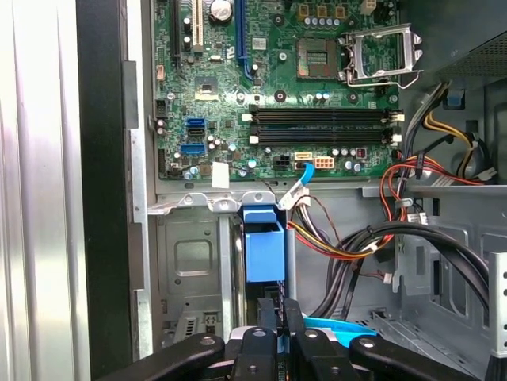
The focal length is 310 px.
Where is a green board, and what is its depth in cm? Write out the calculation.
Location: (182, 97)
Endpoints: (156, 90), (397, 90)
Apparent size = 397 − 156 = 241 px
Actual size ≈ 24.4 cm
Distance from the camera = focal length × actual size / apparent size = 310 × 24.4 / 241 = 31.4 cm
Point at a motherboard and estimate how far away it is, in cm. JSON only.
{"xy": [256, 95], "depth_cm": 30.9}
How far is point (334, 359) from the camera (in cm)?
9.6
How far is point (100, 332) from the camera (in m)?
0.14
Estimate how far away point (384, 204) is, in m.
0.32
